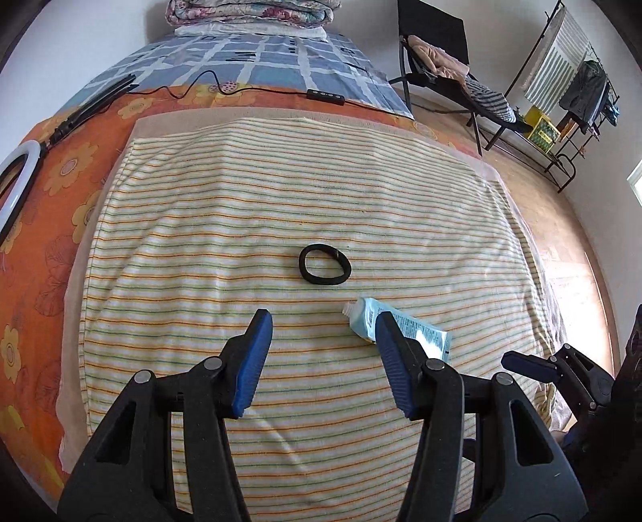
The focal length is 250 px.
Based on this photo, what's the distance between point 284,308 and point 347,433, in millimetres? About 103 millimetres.
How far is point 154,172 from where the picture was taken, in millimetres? About 203 millimetres.
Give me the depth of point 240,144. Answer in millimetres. About 236 millimetres.
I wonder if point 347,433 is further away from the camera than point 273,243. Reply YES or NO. NO.
